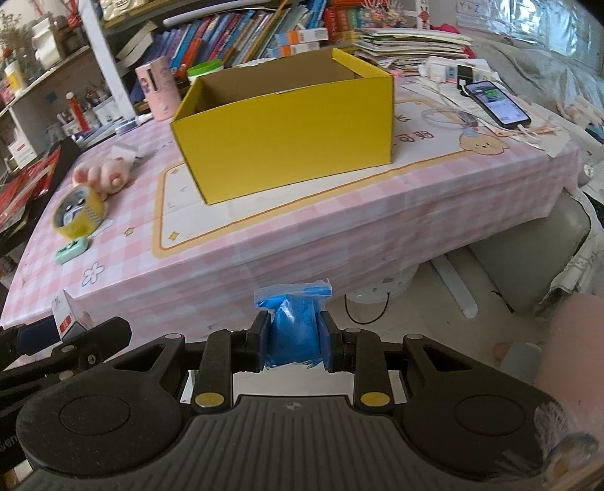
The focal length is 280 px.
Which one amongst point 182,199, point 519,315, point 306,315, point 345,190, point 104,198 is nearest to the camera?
point 306,315

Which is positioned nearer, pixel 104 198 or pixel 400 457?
pixel 400 457

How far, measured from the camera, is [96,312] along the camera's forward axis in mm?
298

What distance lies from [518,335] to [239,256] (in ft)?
3.571

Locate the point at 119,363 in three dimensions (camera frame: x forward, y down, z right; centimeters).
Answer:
(6.8, 3.4, -5.1)

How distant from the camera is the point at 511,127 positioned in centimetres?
34.7

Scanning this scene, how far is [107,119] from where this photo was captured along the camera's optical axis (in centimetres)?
73.7

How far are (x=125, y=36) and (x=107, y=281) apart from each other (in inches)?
29.67

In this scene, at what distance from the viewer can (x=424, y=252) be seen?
39.3 centimetres

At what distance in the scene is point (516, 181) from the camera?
333 millimetres

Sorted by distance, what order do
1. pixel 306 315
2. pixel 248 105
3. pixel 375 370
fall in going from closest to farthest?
pixel 375 370
pixel 306 315
pixel 248 105

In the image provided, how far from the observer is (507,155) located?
315 mm

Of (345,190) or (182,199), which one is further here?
(182,199)

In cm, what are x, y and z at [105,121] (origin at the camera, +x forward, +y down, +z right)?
(74.0, -44.2, -63.5)

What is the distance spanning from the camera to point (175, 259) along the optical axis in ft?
0.936

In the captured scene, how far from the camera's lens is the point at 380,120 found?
27.9 cm

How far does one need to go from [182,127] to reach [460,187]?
338mm

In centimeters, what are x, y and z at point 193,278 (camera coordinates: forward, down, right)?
(30.2, 3.1, -10.9)

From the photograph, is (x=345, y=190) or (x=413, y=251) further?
(x=413, y=251)

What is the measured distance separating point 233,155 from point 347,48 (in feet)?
2.246

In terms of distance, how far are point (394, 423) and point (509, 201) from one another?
0.482m

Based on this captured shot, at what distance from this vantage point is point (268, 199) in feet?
1.049
